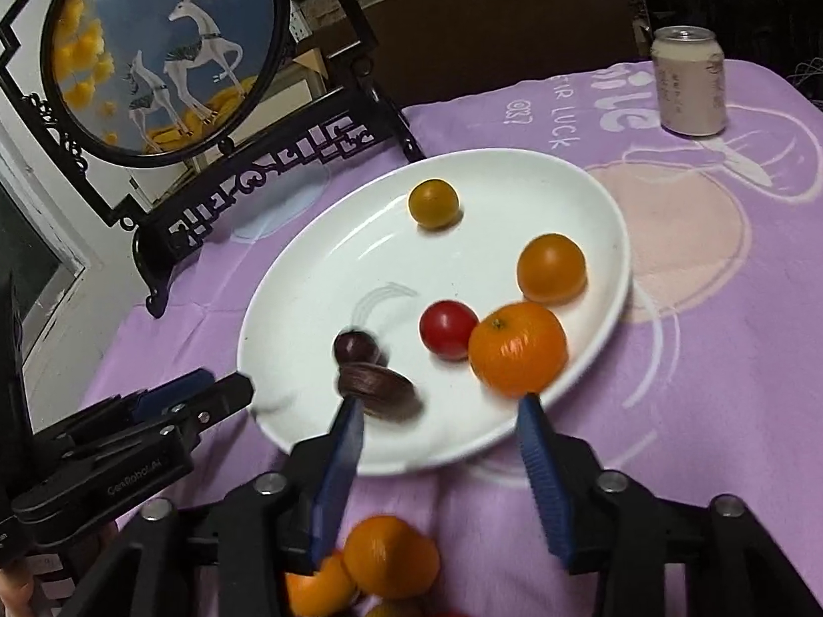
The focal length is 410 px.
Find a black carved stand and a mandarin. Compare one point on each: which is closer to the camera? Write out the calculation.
Black carved stand: pixel (169, 33), depth ≈ 28.4 cm
Mandarin: pixel (518, 347), depth ≈ 17.3 cm
Comparison: 17.3 < 28.4
Closer: mandarin
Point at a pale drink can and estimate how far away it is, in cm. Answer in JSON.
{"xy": [690, 81], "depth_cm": 24.8}
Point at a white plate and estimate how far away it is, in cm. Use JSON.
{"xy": [330, 266], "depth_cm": 31.9}
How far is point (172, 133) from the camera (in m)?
0.360
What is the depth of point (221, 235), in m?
0.478
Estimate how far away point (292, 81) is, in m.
1.002
